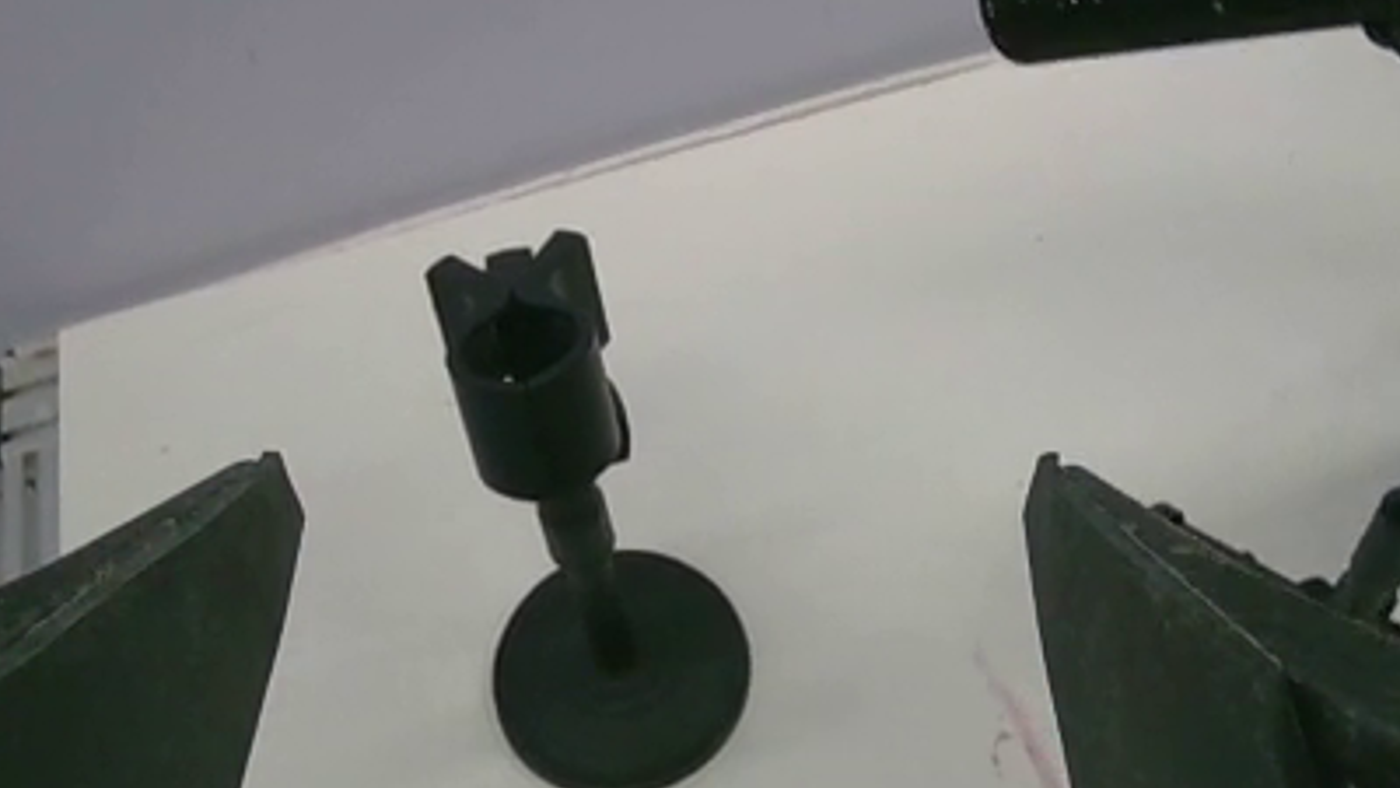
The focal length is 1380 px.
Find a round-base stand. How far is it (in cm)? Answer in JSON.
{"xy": [593, 730], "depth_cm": 56.3}
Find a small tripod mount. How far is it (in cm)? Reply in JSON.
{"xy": [624, 660], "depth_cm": 57.4}
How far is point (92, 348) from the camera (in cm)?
74.0
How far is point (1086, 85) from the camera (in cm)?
80.4
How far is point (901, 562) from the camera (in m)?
0.615
